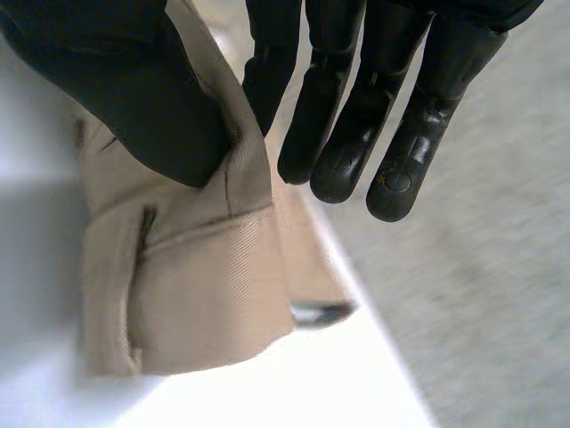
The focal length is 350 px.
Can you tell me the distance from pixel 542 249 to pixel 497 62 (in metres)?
0.270

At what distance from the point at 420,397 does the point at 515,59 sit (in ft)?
1.737

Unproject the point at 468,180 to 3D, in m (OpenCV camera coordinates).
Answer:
(0.276, -0.045, 0.515)

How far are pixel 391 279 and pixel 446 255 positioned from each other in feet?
0.302

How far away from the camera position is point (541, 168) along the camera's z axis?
1.584 feet

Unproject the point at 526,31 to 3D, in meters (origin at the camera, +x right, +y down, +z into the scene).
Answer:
(0.334, -0.244, 0.474)

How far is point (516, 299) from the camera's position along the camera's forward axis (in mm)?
507

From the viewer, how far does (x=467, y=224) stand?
1.709ft

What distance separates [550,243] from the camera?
487mm

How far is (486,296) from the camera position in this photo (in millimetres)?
520

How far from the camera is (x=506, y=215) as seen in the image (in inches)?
19.77

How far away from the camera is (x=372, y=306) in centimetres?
57.9

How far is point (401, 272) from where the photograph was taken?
1.838ft

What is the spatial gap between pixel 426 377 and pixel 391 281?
0.164 meters

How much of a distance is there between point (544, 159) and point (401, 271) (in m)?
0.254

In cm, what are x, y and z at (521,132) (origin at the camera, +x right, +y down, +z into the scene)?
(33.6, -11.0, 48.7)

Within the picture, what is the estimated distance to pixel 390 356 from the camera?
1.827 ft

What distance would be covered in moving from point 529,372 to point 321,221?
0.377 meters
